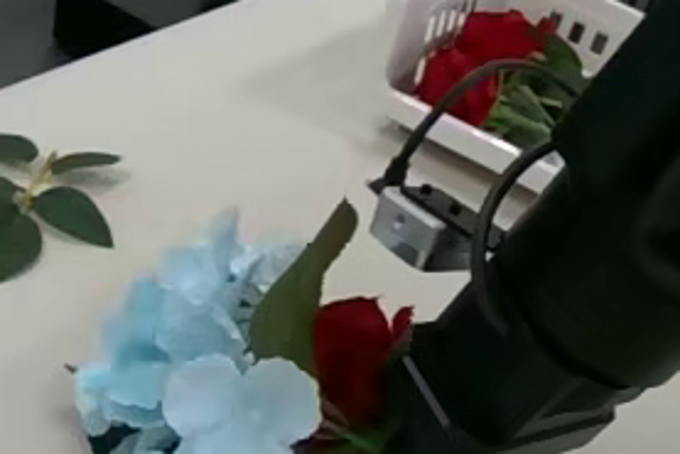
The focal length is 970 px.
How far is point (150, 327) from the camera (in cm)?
41.7
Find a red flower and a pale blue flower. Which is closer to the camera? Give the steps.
Red flower: pixel (352, 349), depth ≈ 43.8 cm
Pale blue flower: pixel (239, 438), depth ≈ 36.5 cm
Comparison: 36.5 < 43.8
Closer to the camera: pale blue flower
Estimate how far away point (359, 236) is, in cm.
66.4
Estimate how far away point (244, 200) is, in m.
0.66
